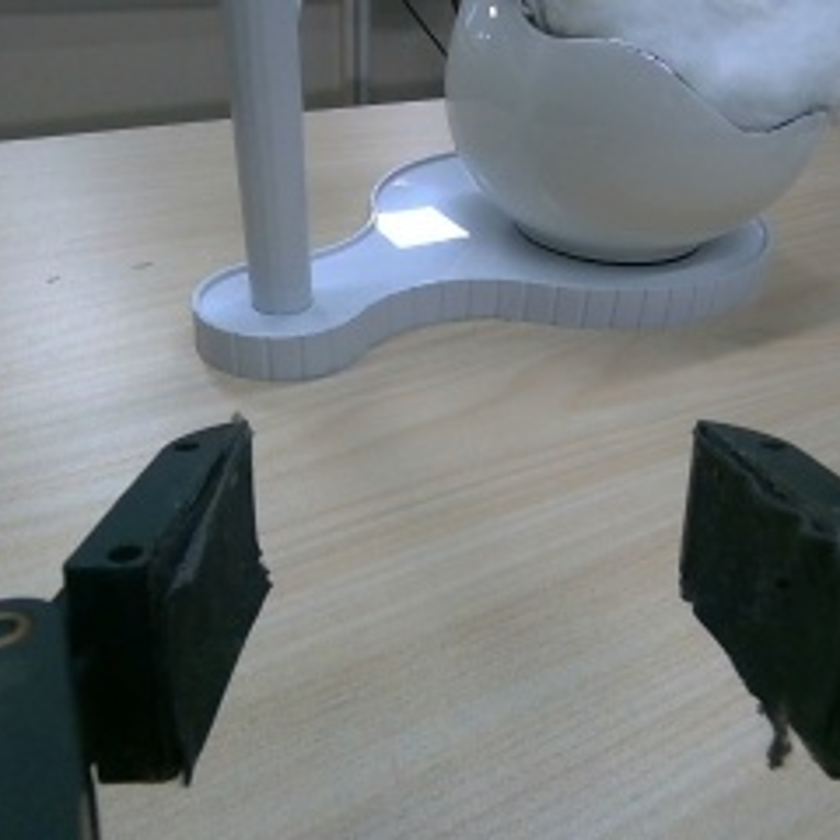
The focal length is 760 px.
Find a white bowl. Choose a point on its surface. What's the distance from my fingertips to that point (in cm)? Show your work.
Where the fingertips would meet: pixel (481, 463), depth ≈ 11.2 cm
White bowl: pixel (610, 162), depth ≈ 23.2 cm
Forward = object depth − fingertip depth = 23.2 − 11.2 = 12.0 cm
Right of the fingertips ≈ 5.1 cm
Down from the fingertips ≈ -8.5 cm
Distance = √(forward² + right² + down²) = √(12.0² + 5.1² + (-8.5)²) = 15.6 cm
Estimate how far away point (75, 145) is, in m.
0.425
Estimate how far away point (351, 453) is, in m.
0.202
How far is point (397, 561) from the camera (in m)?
0.170
